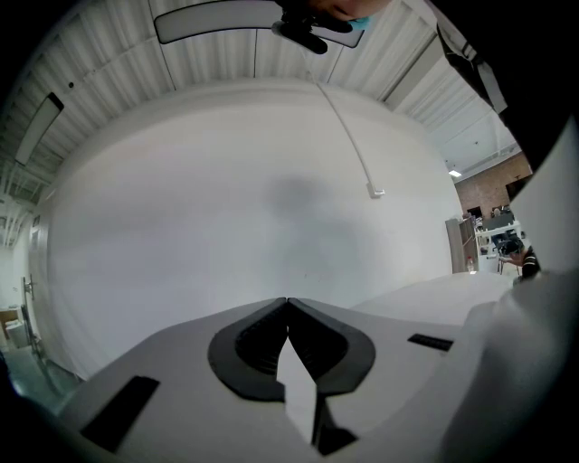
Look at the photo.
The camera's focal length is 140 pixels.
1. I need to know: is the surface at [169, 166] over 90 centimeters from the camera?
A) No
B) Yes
A
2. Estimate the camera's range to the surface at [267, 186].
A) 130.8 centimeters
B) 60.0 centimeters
B
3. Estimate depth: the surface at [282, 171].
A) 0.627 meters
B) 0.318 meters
A
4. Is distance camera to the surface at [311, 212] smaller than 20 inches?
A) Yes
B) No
B
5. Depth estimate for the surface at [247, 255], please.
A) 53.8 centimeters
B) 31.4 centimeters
A
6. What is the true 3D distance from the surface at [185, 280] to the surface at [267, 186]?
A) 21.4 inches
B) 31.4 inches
A
